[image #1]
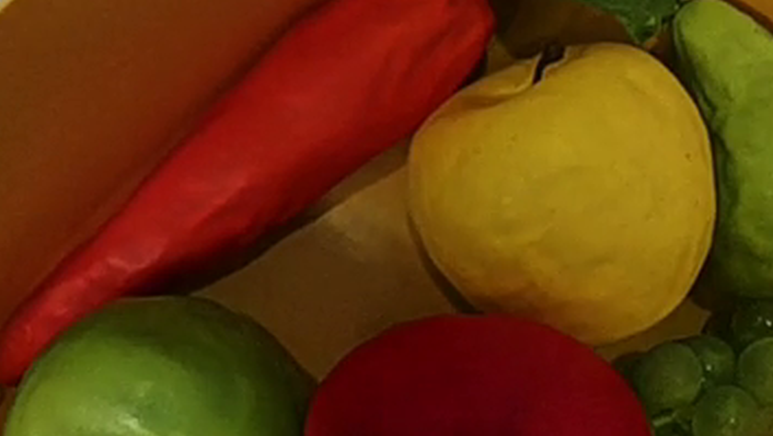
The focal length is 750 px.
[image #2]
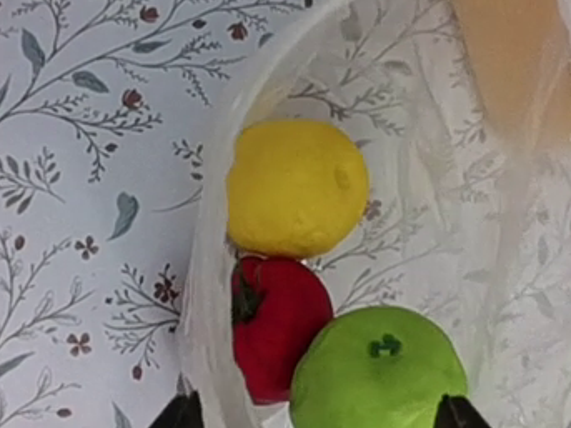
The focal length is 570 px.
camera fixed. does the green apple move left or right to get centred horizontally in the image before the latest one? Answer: right
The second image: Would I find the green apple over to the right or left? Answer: right
